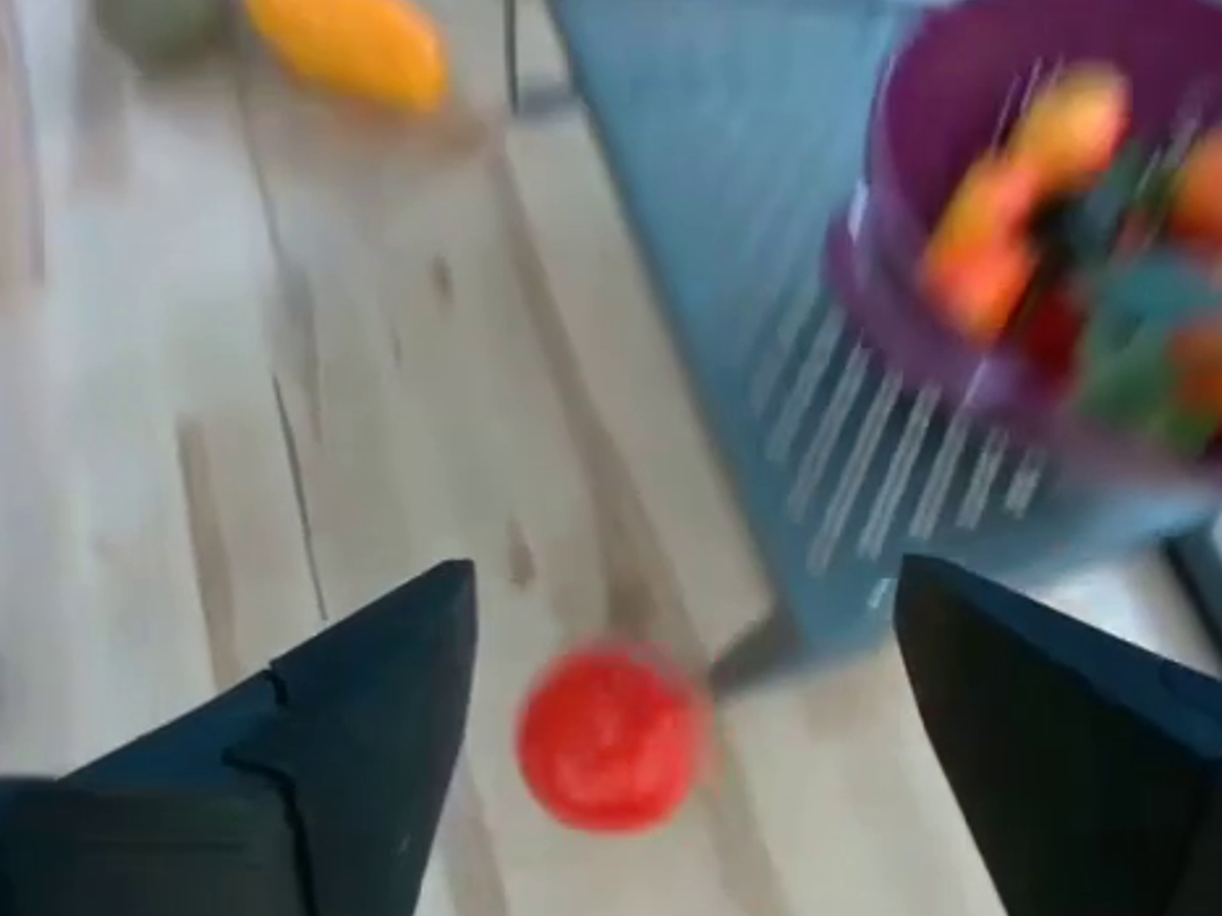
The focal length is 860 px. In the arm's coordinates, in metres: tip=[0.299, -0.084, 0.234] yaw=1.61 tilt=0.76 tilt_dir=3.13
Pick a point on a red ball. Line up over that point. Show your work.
Red ball: pixel (616, 713)
Spot straight below the gripper: (633, 729)
Error right in the image ≈ -0.006 m
Error up in the image ≈ 0.004 m
Image right, in the arm's axes = (cos(yaw), sin(yaw)) = (cos(1.61), sin(1.61)) = (-0.039, 0.999)
Image up, in the arm's axes = (-sin(yaw), cos(yaw)) = (-0.999, -0.039)
Move = error right * image right + error up * image up = -0.006 * (-0.039, 0.999) + 0.004 * (-0.999, -0.039) = (-0.004, -0.006) m
New position = tip + move = (0.299, -0.084) + (-0.004, -0.006) = (0.295, -0.090) m
Length of the move = sqrt((-0.004)^2 + (-0.006)^2) = 0.007 m
Already lined up (within 0.02 m)? 0.007 < 0.02, so yes
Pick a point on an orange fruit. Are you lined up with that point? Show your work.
Orange fruit: pixel (354, 40)
Spot straight below the gripper: (633, 729)
Error right in the image ≈ -0.129 m
Error up in the image ≈ 0.313 m
Image right, in the arm's axes = (cos(yaw), sin(yaw)) = (cos(1.61), sin(1.61)) = (-0.039, 0.999)
Image up, in the arm's axes = (-sin(yaw), cos(yaw)) = (-0.999, -0.039)
Move = error right * image right + error up * image up = -0.129 * (-0.039, 0.999) + 0.313 * (-0.999, -0.039) = (-0.308, -0.141) m
New position = tip + move = (0.299, -0.084) + (-0.308, -0.141) = (-0.009, -0.225) m
Length of the move = sqrt((-0.308)^2 + (-0.141)^2) = 0.339 m
Lined up (within 0.02 m)? 0.339 >= 0.02, so no
